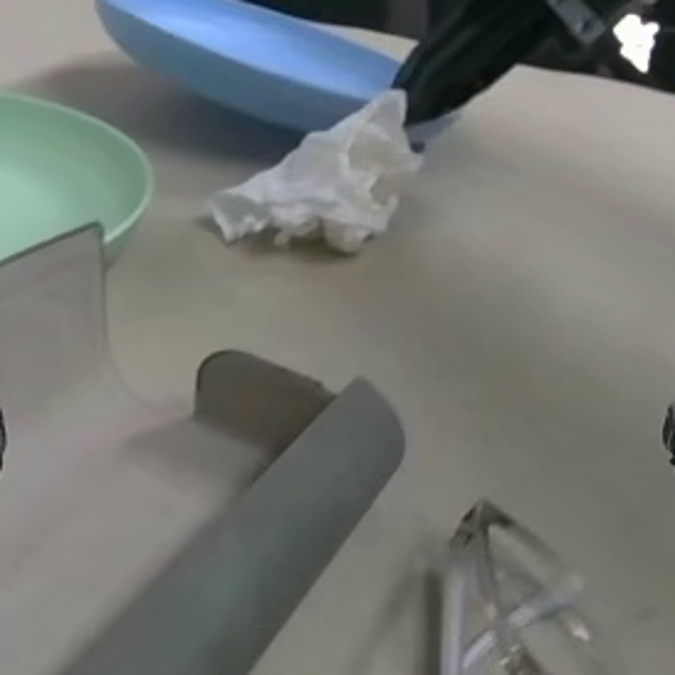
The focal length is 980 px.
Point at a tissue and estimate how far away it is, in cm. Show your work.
Position in the image: (332, 191)
Endpoints: (301, 145), (360, 250)
Size in pixels = sqrt((360 - 301)^2 + (250 - 145)^2) = 120 px
Actual size ≈ 4.4 cm
Distance from the camera = focal length * actual size / size in pixels = 980 * 4.4 / 120 = 35.9 cm
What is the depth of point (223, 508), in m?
0.237
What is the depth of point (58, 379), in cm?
25.2
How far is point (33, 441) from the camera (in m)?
0.248
